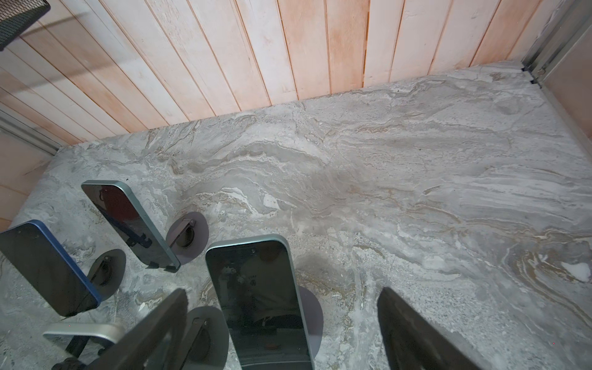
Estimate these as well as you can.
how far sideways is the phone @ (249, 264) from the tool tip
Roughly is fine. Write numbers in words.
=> left: one inch
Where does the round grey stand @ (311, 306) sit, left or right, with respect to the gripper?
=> right
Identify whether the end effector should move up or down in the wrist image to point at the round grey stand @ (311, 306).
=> down
